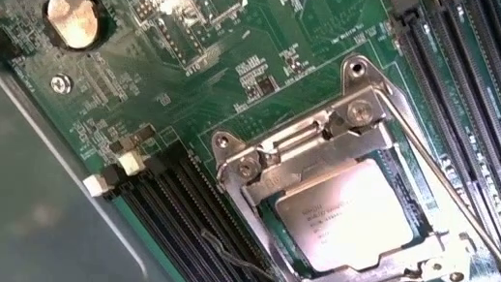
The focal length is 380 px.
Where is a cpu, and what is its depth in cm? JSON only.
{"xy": [349, 215], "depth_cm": 14.6}
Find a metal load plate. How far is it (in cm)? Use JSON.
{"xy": [325, 133], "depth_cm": 13.8}
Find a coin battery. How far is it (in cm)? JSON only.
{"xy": [71, 18], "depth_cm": 13.7}
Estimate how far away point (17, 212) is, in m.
0.137
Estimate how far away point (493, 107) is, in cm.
12.3
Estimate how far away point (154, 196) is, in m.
0.164
